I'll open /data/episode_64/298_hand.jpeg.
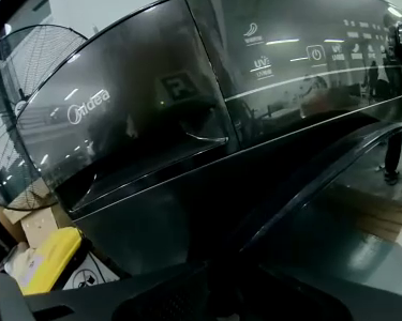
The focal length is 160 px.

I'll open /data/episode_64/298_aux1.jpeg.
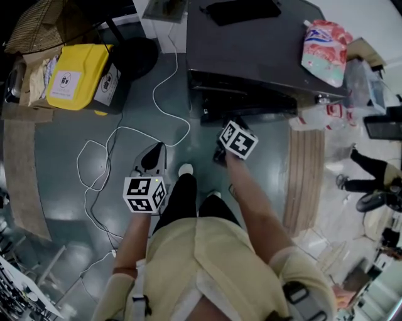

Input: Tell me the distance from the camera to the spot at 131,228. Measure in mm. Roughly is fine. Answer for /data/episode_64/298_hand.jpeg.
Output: About 164 millimeters from the camera.
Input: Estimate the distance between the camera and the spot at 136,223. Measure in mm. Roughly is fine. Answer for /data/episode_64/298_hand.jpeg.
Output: It's about 161 millimeters away.
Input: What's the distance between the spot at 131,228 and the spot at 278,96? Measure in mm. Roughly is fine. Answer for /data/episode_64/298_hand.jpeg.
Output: My estimate is 190 millimeters.
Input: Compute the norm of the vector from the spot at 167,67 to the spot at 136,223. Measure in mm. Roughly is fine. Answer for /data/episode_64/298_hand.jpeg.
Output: The distance is about 145 millimeters.
